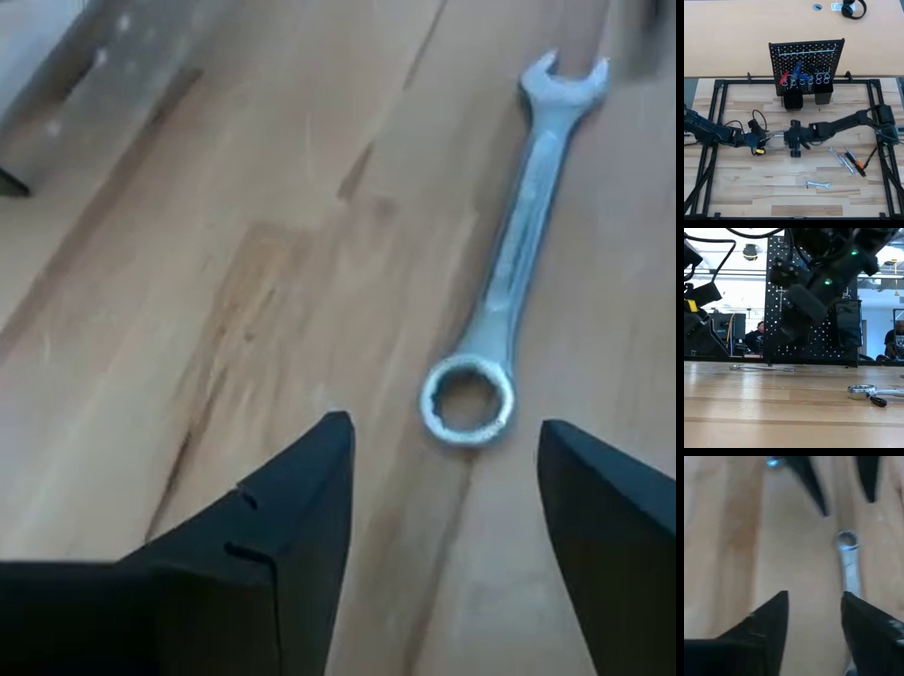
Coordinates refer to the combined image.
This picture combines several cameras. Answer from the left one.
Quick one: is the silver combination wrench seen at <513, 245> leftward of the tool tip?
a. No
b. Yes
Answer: a
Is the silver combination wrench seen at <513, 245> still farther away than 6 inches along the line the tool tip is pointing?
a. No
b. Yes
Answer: a
